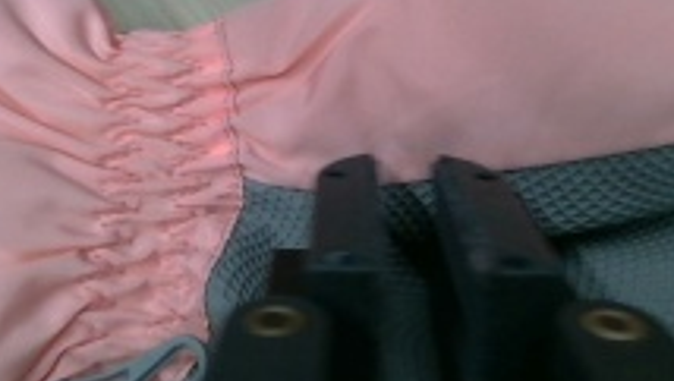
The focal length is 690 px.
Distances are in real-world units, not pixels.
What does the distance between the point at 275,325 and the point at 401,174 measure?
0.126 ft

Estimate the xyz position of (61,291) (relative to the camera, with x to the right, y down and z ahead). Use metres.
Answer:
(-0.035, 0.013, 0.086)

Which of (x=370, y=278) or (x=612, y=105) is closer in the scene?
(x=370, y=278)

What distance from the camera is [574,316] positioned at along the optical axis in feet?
0.216

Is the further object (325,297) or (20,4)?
(20,4)

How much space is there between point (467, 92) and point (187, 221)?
4.2 cm

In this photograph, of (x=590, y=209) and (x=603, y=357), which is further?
(x=590, y=209)

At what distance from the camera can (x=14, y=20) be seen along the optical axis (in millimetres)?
99

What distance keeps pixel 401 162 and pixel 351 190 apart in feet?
0.042

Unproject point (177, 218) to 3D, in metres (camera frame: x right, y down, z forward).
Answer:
(-0.021, 0.004, 0.092)

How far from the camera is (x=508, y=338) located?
7.0cm

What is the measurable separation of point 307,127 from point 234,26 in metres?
0.023

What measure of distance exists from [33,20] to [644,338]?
90 millimetres

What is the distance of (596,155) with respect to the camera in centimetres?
9.6

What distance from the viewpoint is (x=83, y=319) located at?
86mm

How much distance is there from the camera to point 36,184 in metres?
0.089

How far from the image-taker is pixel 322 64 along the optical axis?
9.7cm

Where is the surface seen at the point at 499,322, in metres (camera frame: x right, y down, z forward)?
(0.016, 0.013, 0.069)

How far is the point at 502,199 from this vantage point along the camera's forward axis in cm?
8.5

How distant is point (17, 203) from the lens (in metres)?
0.087
